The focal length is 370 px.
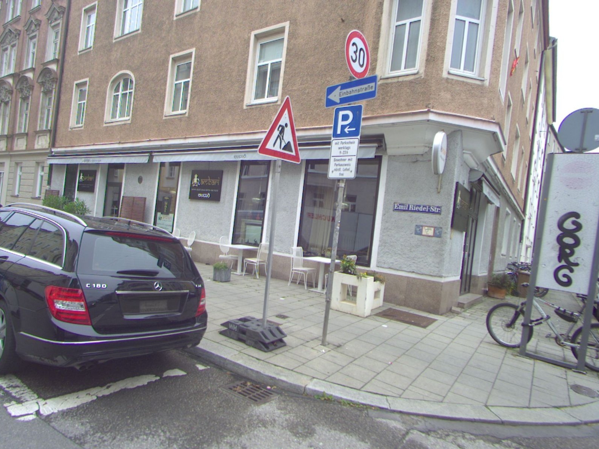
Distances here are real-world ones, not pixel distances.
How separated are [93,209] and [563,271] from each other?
15.8 meters

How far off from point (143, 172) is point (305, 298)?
8.94 metres

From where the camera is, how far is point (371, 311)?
22.4ft

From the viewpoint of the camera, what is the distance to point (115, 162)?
13880 millimetres

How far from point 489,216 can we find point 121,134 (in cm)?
1359

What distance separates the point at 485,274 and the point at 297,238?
22.4 feet

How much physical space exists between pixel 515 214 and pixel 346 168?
17.2 meters

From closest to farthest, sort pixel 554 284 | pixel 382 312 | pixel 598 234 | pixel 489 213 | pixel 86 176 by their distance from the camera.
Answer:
pixel 598 234
pixel 554 284
pixel 382 312
pixel 489 213
pixel 86 176

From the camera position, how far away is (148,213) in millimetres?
13043

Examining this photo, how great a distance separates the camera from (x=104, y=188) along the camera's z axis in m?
15.2

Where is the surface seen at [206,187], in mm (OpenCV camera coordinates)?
(-2909, -1120, 11409)

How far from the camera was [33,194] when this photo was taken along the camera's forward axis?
18.4 m

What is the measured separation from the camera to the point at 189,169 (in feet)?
39.4

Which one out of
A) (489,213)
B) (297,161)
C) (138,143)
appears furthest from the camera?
(138,143)

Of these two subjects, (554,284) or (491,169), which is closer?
(554,284)

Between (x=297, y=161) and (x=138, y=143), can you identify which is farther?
(x=138, y=143)

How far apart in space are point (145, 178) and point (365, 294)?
32.7ft

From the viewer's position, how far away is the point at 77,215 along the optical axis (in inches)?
498

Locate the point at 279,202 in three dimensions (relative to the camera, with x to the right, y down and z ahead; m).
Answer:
(-0.56, -0.55, 9.97)

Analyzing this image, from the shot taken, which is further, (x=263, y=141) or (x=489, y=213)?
(x=489, y=213)

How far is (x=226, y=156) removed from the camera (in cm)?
1072

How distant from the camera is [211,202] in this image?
1136 cm

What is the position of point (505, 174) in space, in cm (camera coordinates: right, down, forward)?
(766, -177, 1431)
